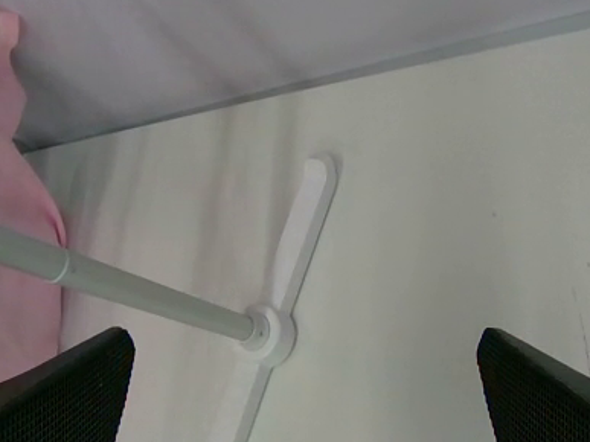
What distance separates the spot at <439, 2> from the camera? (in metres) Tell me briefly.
Its depth is about 0.57 m.
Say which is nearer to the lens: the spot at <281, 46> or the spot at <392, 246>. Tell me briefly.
The spot at <392, 246> is in front.
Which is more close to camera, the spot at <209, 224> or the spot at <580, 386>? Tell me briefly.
Should be the spot at <580, 386>.
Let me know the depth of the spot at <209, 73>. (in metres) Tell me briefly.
Estimated at 0.69 m.
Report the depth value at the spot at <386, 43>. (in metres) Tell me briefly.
The spot at <386, 43> sits about 0.62 m away.
